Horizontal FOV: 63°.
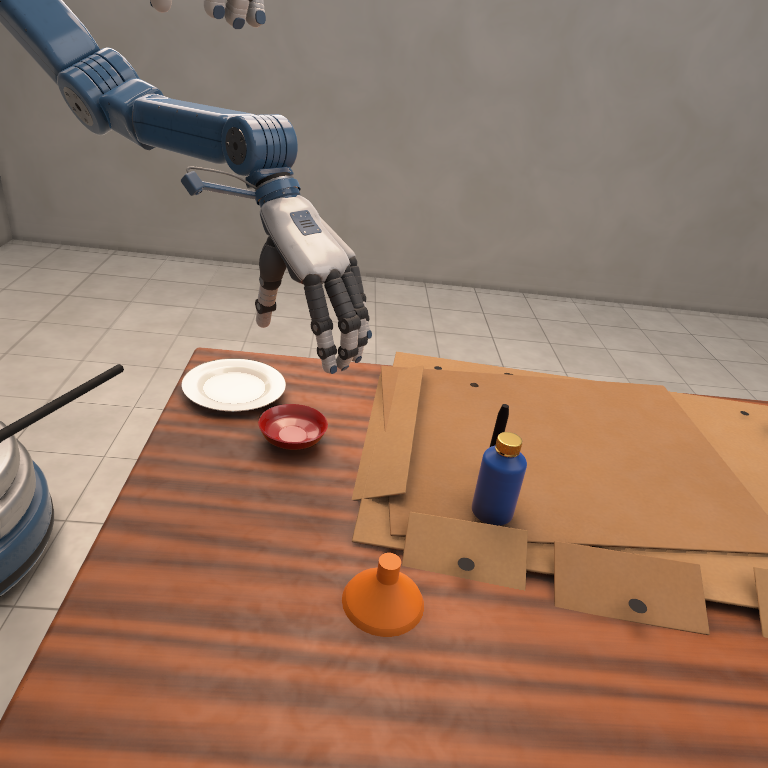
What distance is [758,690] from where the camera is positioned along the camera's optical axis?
27.87 inches

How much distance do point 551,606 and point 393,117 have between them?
3006 mm

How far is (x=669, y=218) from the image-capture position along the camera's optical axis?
11.707 ft

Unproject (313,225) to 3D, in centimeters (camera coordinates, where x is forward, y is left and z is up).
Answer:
(86.1, 9.7, 21.8)

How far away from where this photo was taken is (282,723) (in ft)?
2.009

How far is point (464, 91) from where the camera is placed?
321.3 centimetres

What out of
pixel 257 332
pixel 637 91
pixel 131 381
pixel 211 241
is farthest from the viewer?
pixel 211 241

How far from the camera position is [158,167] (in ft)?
11.088

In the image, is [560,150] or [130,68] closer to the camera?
[130,68]

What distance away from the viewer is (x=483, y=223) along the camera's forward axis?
3565 millimetres

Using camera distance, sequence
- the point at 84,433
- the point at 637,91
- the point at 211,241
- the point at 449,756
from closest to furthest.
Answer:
the point at 449,756, the point at 84,433, the point at 637,91, the point at 211,241

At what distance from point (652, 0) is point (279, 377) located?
3021 millimetres

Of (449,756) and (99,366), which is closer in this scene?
(449,756)

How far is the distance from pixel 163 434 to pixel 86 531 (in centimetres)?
98.3

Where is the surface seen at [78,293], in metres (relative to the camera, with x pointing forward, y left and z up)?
(3.066, 1.498, 0.444)

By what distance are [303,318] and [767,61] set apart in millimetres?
2682

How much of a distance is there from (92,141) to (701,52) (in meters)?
3.163

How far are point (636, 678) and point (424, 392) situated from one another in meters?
0.591

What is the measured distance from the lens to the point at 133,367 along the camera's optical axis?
254.0 cm

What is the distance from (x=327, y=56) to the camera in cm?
312.2

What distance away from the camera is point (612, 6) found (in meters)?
3.032

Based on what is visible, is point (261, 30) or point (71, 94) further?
point (261, 30)

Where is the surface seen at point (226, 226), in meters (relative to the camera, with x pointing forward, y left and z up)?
(3.550, 0.894, 0.894)
